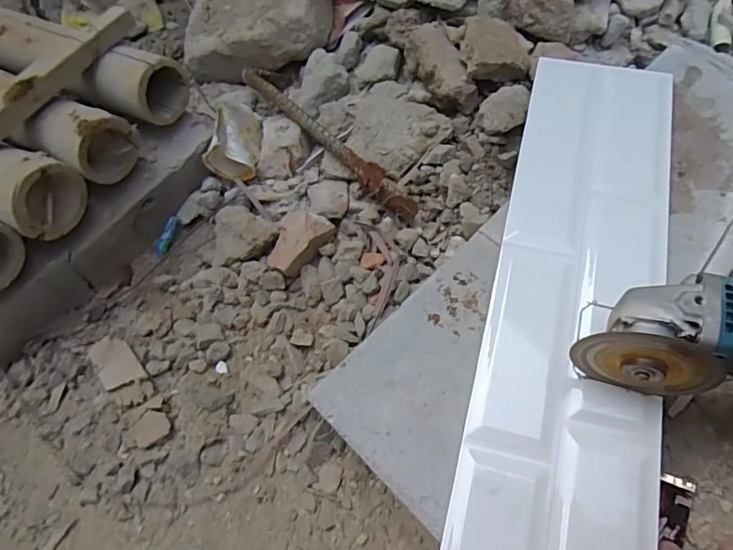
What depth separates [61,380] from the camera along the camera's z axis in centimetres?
54.9

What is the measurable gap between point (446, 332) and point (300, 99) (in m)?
0.38

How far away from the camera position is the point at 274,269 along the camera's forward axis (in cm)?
55.6

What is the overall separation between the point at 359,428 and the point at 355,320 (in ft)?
0.45

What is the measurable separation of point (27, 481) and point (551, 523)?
0.49 metres

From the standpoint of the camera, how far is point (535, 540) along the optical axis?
0.35 metres

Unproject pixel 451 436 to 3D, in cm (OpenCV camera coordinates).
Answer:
(6.9, 13.1, 39.9)

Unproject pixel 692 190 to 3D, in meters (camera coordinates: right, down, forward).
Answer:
(0.328, -0.085, 0.480)

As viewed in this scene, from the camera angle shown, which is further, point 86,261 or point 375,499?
point 86,261

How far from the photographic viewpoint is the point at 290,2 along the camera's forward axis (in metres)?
0.65

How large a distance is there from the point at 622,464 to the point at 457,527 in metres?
0.13

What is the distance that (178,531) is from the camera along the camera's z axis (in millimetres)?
457

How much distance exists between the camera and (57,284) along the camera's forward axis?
0.57 m

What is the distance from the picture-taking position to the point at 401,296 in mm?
525

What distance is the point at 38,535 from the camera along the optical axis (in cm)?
47.6

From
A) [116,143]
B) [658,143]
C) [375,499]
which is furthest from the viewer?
[116,143]

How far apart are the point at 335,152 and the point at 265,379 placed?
0.28 m

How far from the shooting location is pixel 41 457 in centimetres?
51.0

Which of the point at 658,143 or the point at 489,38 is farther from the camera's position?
the point at 489,38

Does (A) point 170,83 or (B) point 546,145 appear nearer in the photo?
(B) point 546,145

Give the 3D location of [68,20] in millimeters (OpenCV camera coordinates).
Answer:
(-476, -409, 833)

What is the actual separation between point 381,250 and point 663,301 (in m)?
0.29

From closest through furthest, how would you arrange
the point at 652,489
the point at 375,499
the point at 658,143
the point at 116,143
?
the point at 652,489 → the point at 375,499 → the point at 658,143 → the point at 116,143
